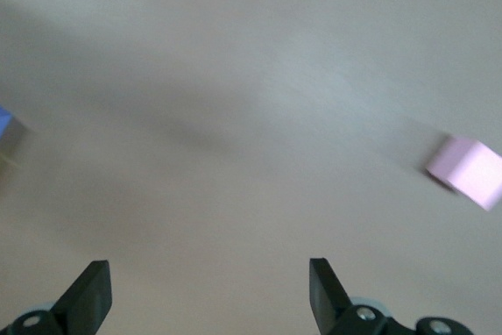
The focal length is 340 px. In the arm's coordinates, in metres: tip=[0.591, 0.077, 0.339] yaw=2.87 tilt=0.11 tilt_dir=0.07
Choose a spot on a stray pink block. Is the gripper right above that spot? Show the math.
Stray pink block: at (465, 165)
Going straight down, the gripper lands at: (247, 145)
Offset right in the picture ≈ 0.281 m
Offset up in the picture ≈ -0.016 m
Picture right, in the arm's axes = (cos(yaw), sin(yaw)) = (cos(2.87), sin(2.87)) = (-0.963, 0.268)
Picture up, in the arm's axes = (-sin(yaw), cos(yaw)) = (-0.268, -0.963)
Move = offset right · picture right + offset up · picture up = 0.281 · (-0.963, 0.268) + (-0.016) · (-0.268, -0.963) = (-0.266, 0.091) m
New position = tip + move = (0.591, 0.077) + (-0.266, 0.091) = (0.325, 0.168) m
Length of the move = √((-0.266)² + 0.091²) = 0.281 m
Lined up (within 0.02 m)? 0.281 ≥ 0.02, so no
